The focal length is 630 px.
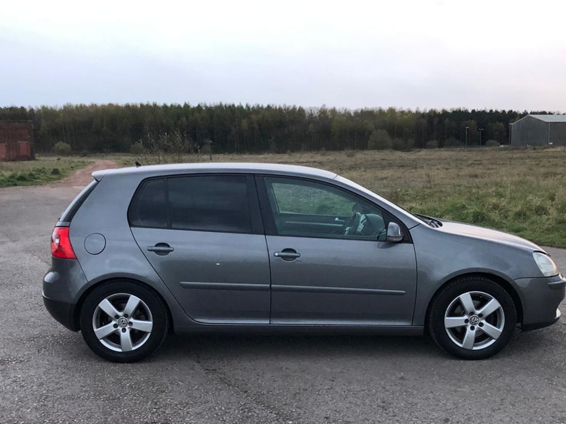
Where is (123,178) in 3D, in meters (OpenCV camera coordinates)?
(-1.34, -0.28, 5.35)

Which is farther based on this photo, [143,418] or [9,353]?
[9,353]

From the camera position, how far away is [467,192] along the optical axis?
19234 millimetres

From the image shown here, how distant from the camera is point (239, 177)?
5298mm

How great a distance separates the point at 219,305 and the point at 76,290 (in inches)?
45.5

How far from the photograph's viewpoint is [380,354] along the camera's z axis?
206 inches

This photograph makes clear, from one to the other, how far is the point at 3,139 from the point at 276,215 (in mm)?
63151

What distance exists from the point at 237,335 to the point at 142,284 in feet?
3.63

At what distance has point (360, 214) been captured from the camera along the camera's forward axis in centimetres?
522

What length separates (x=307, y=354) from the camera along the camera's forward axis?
5.29m

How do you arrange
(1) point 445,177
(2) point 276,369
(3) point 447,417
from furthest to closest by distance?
(1) point 445,177, (2) point 276,369, (3) point 447,417

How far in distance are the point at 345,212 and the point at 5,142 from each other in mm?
63357

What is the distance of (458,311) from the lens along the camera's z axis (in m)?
5.06

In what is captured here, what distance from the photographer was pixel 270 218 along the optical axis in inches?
203

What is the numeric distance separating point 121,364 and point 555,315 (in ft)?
11.9

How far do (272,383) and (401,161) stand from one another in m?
48.9

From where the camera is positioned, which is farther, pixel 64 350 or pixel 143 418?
pixel 64 350

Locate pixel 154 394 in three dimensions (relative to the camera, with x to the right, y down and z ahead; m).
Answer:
(-0.92, 1.31, 4.46)

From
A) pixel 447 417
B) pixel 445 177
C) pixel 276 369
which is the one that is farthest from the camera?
pixel 445 177

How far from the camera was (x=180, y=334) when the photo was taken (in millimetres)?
5660

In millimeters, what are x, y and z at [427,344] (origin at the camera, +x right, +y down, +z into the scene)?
(1279, 1178, 5494)

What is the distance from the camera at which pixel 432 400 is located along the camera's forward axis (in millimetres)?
4262

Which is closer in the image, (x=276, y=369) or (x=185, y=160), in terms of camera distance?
(x=276, y=369)
